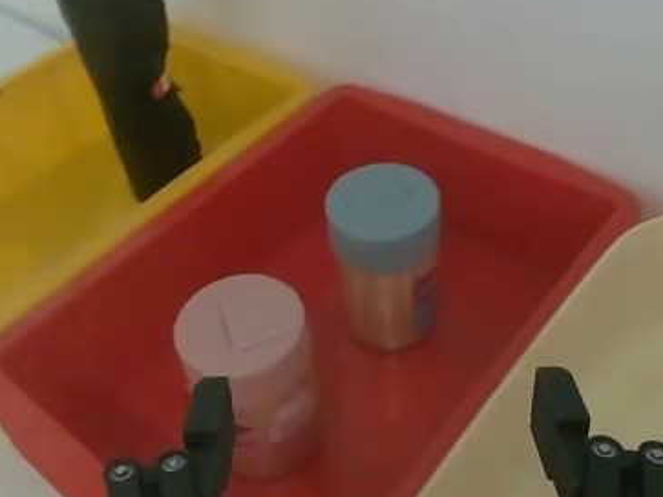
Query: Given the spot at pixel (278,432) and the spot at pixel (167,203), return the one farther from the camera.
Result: The spot at pixel (167,203)
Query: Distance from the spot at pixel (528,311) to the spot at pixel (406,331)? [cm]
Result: Approx. 6.5 cm
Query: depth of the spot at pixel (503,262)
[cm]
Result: Approx. 37.7 cm
